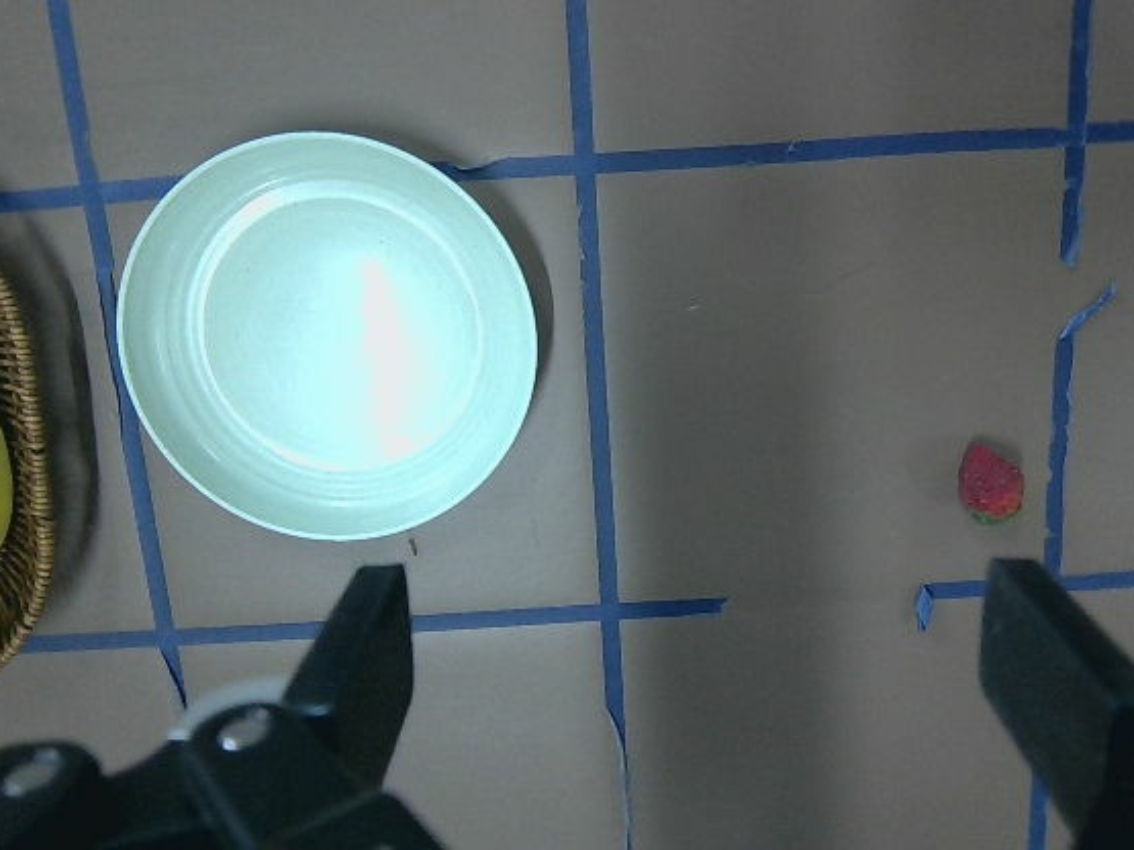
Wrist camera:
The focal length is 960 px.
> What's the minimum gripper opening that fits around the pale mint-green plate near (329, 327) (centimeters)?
19.7 cm
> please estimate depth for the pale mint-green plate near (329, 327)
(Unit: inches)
18.6 in
